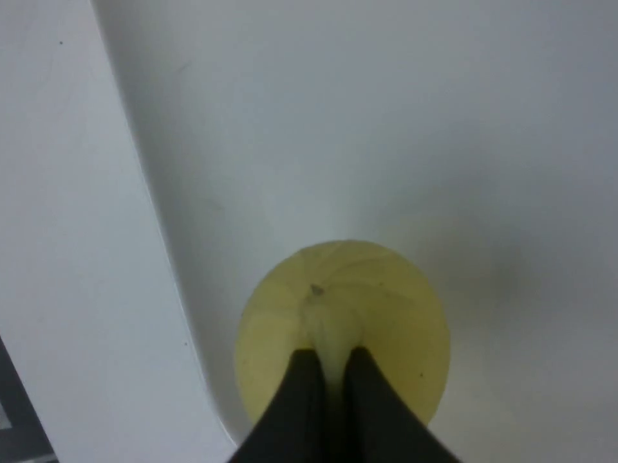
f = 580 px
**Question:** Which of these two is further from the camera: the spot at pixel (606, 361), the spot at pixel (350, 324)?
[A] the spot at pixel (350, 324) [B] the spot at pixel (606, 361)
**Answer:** [B] the spot at pixel (606, 361)

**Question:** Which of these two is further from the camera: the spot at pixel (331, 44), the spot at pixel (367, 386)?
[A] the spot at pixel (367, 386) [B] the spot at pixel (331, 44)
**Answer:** [B] the spot at pixel (331, 44)

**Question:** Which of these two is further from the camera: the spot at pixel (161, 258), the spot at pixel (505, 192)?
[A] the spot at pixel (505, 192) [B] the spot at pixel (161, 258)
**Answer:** [B] the spot at pixel (161, 258)

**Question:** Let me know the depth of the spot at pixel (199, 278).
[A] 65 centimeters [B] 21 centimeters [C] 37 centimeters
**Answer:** [B] 21 centimeters

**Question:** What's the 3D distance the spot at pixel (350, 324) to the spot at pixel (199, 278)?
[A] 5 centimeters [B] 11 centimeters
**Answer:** [B] 11 centimeters

